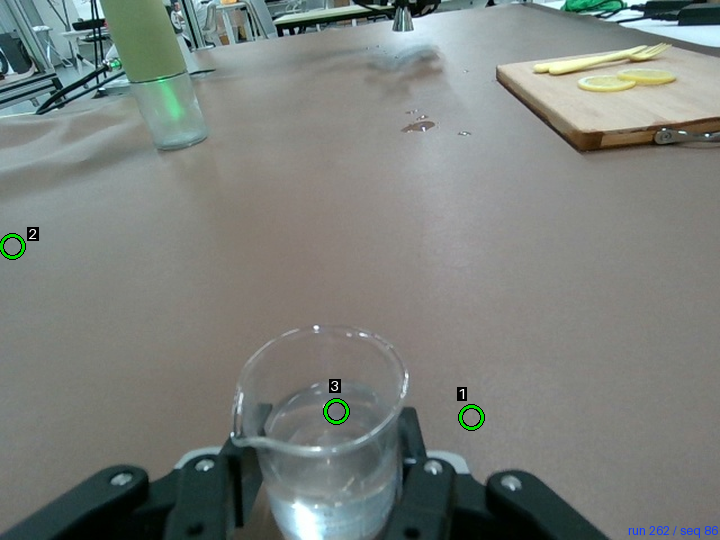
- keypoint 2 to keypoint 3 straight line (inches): 14
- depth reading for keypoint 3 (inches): 6
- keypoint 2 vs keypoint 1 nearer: keypoint 1
